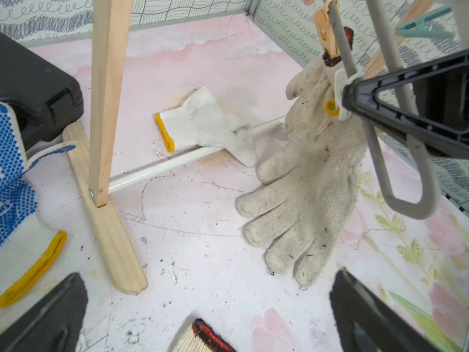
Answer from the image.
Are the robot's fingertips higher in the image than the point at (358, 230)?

No.

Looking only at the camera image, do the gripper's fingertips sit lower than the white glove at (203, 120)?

Yes.

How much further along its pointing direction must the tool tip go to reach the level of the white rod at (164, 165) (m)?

Estimated 0.225m.

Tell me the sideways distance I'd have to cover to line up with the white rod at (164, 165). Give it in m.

Should be 0.058m to the left.

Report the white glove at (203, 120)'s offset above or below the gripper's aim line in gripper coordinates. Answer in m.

The gripper should go 0.057m down.

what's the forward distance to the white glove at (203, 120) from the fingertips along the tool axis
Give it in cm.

It's 30.0cm.

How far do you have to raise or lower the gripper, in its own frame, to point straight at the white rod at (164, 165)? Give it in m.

Shift 0.088m down.

